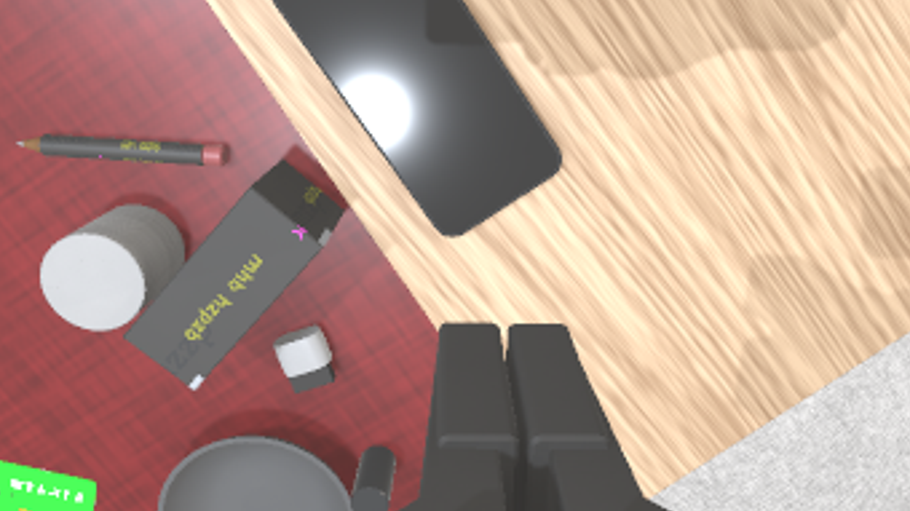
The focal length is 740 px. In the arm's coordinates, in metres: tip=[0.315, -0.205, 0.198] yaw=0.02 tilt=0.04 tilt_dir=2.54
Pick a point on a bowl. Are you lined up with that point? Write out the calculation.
Bowl: pixel (247, 501)
Spot straight below the gripper: (476, 131)
Gap right in the image ≈ -0.124 m
Gap up in the image ≈ -0.217 m
Image right, in the arm's axes = (cos(yaw), sin(yaw)) = (cos(0.02), sin(0.02)) = (1.000, 0.020)
Image up, in the arm's axes = (-sin(yaw), cos(yaw)) = (-0.020, 1.000)
Move = gap right × image right + gap up × image up = -0.124 × (1.000, 0.020) + (-0.217) × (-0.020, 1.000) = (-0.120, -0.219) m
Goal = tip + move = (0.315, -0.205) + (-0.120, -0.219) = (0.195, -0.424) m
Distance to move = √((-0.120)² + (-0.219)²) = 0.250 m
Lined up (within 0.02 m)? 0.250 ≥ 0.02, so no
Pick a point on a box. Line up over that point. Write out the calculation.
Box: pixel (236, 274)
Spot straight below the gripper: (476, 131)
Gap right in the image ≈ -0.103 m
Gap up in the image ≈ -0.057 m
Image right, in the arm's axes = (cos(yaw), sin(yaw)) = (cos(0.02), sin(0.02)) = (1.000, 0.020)
Image up, in the arm's axes = (-sin(yaw), cos(yaw)) = (-0.020, 1.000)
Move = gap right × image right + gap up × image up = -0.103 × (1.000, 0.020) + (-0.057) × (-0.020, 1.000) = (-0.102, -0.059) m
Goal = tip + move = (0.315, -0.205) + (-0.102, -0.059) = (0.213, -0.264) m
Distance to move = √((-0.102)² + (-0.059)²) = 0.118 m
Lined up before moving (within 0.02 m)? 0.118 ≥ 0.02, so no
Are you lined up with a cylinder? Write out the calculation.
Cylinder: pixel (111, 266)
Spot straight below the gripper: (476, 131)
Gap right in the image ≈ -0.163 m
Gap up in the image ≈ -0.058 m
Image right, in the arm's axes = (cos(yaw), sin(yaw)) = (cos(0.02), sin(0.02)) = (1.000, 0.020)
Image up, in the arm's axes = (-sin(yaw), cos(yaw)) = (-0.020, 1.000)
Move = gap right × image right + gap up × image up = -0.163 × (1.000, 0.020) + (-0.058) × (-0.020, 1.000) = (-0.162, -0.061) m
Goal = tip + move = (0.315, -0.205) + (-0.162, -0.061) = (0.153, -0.266) m
Distance to move = √((-0.162)² + (-0.061)²) = 0.173 m
Lined up (within 0.02 m)? 0.173 ≥ 0.02, so no
